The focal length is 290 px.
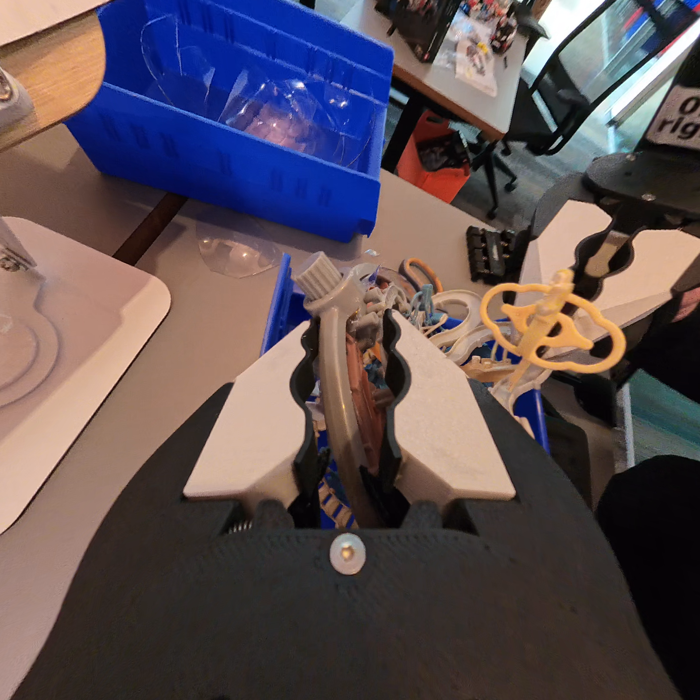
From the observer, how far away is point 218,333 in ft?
0.913

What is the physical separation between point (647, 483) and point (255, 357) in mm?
447

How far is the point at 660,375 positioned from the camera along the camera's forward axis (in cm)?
29.3

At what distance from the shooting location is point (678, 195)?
0.500 ft

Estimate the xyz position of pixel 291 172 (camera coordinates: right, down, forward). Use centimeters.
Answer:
(-5.2, -15.9, 26.3)

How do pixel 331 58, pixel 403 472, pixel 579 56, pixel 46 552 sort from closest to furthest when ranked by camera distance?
pixel 403 472
pixel 46 552
pixel 331 58
pixel 579 56

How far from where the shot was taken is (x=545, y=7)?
95.99 inches

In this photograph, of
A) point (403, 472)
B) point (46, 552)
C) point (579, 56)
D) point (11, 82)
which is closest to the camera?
point (403, 472)

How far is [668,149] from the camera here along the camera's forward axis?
16.9 cm

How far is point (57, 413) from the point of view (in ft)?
0.725

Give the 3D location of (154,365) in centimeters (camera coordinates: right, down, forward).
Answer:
(-16.9, 1.4, 25.3)

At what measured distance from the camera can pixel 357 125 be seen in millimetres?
395

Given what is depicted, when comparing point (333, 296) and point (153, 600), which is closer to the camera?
point (153, 600)

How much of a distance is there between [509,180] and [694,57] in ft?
8.379

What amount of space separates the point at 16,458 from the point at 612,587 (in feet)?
1.054

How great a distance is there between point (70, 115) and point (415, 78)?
139.0 cm

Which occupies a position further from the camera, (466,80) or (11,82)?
(466,80)

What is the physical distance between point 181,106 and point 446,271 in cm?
36.1

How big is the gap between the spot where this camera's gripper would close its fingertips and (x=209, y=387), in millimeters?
172

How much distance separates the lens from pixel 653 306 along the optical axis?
12.8 centimetres

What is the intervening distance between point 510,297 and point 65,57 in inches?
9.89

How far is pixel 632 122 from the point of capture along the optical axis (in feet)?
10.057

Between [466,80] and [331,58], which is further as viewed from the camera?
[466,80]

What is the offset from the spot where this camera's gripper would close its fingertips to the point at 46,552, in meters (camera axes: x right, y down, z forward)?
(-0.204, 0.151, 0.046)

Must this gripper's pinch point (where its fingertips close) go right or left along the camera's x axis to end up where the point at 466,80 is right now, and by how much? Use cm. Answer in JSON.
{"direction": "right", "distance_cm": 48.2}

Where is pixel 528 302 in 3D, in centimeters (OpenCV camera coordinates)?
(8.4, -2.2, 13.9)

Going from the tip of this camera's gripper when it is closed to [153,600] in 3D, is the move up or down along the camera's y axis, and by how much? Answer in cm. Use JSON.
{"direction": "down", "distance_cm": 5.3}
